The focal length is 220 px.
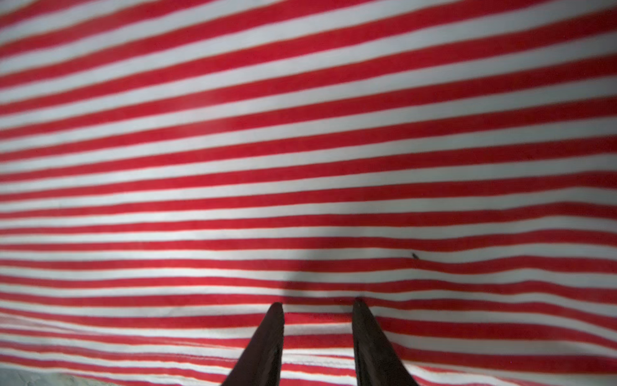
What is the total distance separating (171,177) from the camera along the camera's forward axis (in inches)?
3.49

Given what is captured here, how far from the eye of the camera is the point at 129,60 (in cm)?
7.5

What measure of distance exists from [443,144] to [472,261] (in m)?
0.05

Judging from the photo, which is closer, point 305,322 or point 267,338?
point 267,338

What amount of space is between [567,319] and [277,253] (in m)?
0.12

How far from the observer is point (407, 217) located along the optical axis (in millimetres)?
84

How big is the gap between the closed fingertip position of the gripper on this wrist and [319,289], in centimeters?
1.0

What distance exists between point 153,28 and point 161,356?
154mm

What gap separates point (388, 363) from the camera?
0.06 meters

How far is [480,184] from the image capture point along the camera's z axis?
76mm

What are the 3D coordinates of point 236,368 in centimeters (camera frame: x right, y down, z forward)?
(-2.2, 4.8, 6.3)

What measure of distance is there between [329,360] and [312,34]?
13.3cm

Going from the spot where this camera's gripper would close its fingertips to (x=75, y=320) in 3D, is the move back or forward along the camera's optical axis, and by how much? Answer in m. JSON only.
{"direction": "forward", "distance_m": 0.028}

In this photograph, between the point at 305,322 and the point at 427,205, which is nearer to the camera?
the point at 427,205

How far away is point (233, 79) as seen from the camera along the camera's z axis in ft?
0.24

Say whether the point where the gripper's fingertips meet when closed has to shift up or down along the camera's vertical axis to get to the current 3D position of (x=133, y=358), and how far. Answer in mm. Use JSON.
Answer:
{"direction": "down", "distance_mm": 42}

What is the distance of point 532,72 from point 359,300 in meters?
0.09

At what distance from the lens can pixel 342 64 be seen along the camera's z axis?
68 millimetres

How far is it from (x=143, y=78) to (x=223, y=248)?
0.07 m

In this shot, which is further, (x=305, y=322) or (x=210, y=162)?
(x=305, y=322)

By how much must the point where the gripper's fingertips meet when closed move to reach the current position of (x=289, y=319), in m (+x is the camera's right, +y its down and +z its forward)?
(-0.012, 0.008, 0.011)

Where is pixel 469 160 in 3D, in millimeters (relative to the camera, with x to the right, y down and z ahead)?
(54, -10, 74)

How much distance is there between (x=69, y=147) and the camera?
89 mm

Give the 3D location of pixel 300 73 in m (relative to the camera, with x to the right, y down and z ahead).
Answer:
(-0.004, -0.036, 0.070)

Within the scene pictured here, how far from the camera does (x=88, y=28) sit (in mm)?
73
